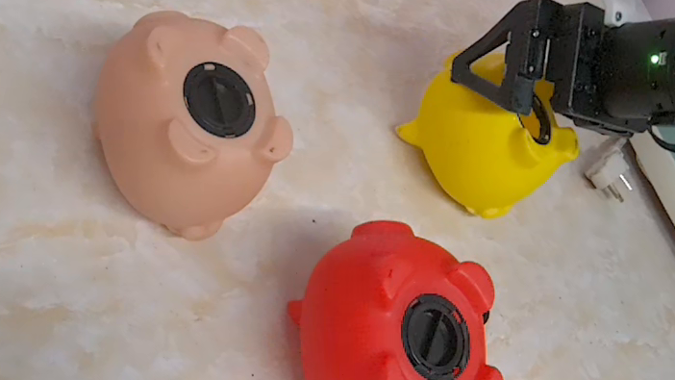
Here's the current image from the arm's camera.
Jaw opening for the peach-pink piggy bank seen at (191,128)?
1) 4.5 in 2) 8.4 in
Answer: 1
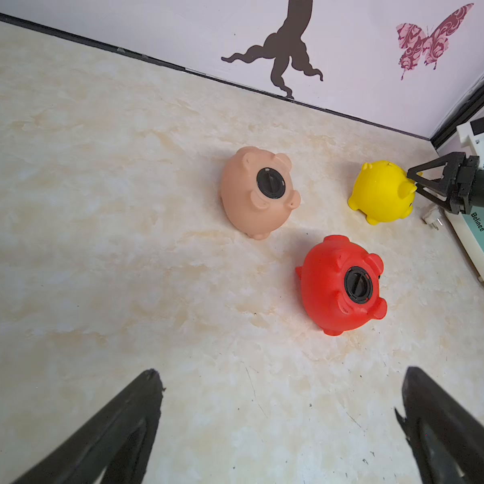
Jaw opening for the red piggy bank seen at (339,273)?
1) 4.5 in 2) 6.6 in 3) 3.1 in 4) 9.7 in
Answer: 1
